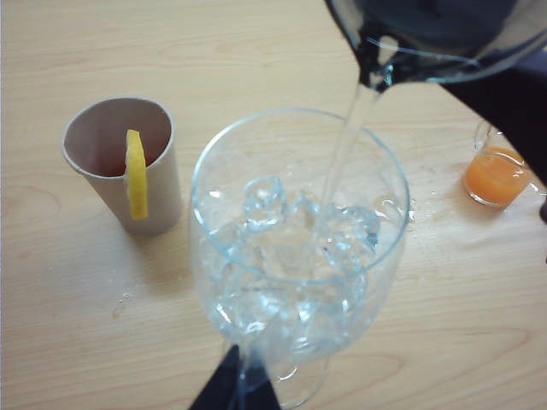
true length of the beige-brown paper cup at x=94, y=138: 4.1 inches
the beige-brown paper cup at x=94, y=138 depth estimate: 11.4 inches
